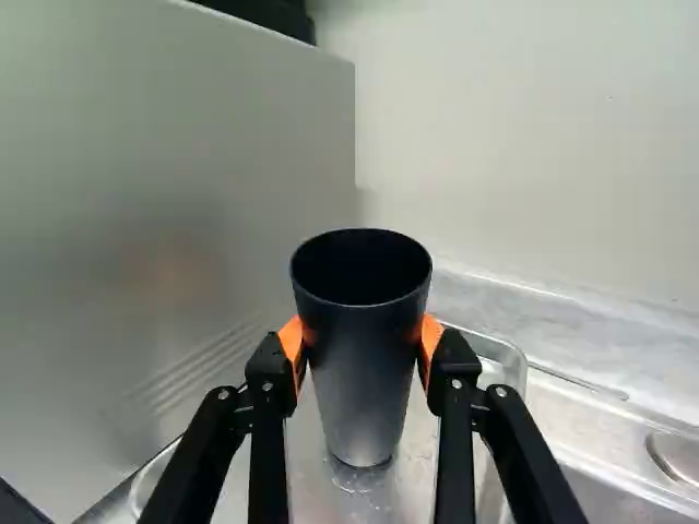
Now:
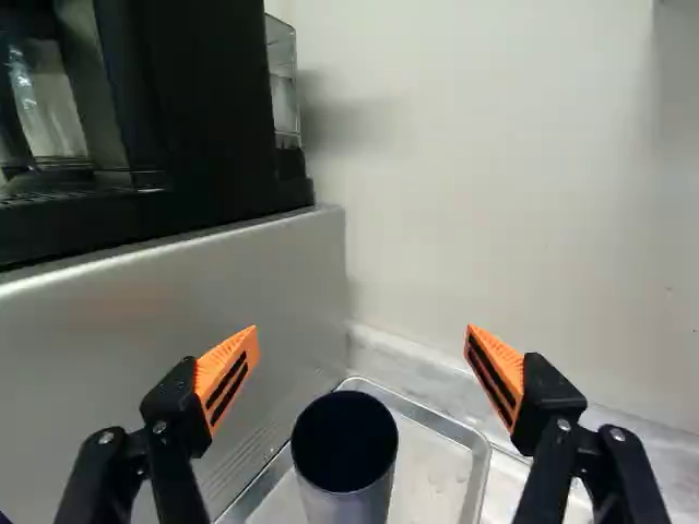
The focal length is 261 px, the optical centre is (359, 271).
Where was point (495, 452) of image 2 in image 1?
[529, 368]
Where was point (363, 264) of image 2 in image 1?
[374, 164]
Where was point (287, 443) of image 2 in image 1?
hidden
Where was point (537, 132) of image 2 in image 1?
out of view
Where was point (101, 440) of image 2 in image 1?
on the gripper
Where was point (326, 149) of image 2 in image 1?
[331, 12]
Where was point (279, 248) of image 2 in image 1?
[271, 69]
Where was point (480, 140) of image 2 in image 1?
out of view
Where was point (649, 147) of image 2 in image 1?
out of view
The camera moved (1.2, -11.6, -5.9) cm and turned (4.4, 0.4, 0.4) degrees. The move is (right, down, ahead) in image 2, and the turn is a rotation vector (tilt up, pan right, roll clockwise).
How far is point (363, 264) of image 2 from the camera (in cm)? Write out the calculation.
In image 1: (374, 164)
Lens distortion: small
With the camera's turn undone = (374, 164) rotated by (-4.4, -0.4, -0.4) degrees = (371, 187)
Shift in y = 187 − 264 = -77 px
Pixels from centre = 187 − 271 = -84 px
Depth = (focal length × move down − pixels from centre × move ahead) ÷ shift = (261 × (-11.6) − (-84) × (-5.9)) ÷ (-77) = (-3027.6 − 495.6) ÷ (-77) = -3523.2 ÷ (-77) = 45.8 cm
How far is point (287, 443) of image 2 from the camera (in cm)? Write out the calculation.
In image 1: hidden, so can't triangulate
Depth ≈ 35.5 cm
